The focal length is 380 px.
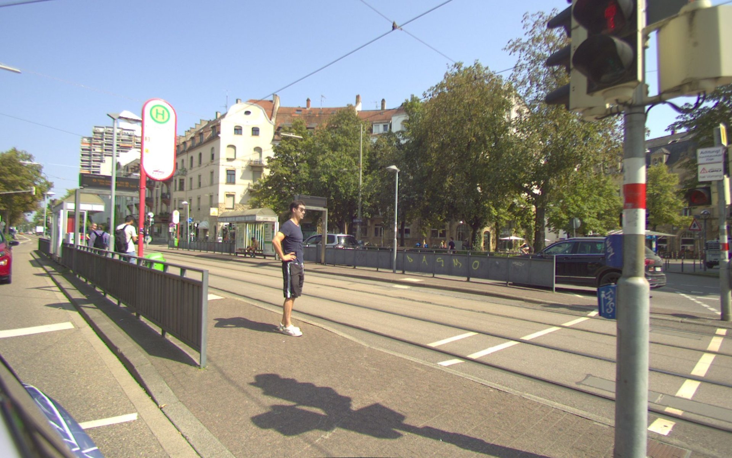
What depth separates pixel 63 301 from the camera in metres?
9.05

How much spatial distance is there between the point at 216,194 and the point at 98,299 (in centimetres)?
4788

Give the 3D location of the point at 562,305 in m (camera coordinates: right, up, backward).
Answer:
(5.08, -1.90, -9.56)

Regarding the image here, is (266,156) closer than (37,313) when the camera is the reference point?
No

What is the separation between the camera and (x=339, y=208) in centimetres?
3408

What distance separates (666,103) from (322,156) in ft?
108

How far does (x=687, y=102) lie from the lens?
2.07 metres

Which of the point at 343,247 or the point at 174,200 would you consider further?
the point at 174,200

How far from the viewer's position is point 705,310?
9845 mm

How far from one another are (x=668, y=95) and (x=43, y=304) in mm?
11762

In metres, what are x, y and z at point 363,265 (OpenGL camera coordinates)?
(0.13, -1.56, -16.27)

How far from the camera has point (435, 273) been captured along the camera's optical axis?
13560mm

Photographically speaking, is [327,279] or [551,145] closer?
[327,279]

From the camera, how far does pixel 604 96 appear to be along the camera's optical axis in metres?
2.21

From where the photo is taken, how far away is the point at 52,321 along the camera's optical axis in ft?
23.7

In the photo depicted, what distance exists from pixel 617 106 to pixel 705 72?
0.39 metres

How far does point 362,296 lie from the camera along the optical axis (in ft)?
37.4

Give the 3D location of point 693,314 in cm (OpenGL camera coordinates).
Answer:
(783, -199, -895)

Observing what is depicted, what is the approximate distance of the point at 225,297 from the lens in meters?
10.6

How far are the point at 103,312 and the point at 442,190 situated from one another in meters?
20.0

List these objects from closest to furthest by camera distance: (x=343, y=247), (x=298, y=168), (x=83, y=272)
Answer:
(x=83, y=272) → (x=343, y=247) → (x=298, y=168)

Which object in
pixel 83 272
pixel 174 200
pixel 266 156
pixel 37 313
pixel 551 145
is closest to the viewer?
pixel 37 313

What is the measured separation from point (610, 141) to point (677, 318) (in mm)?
14116
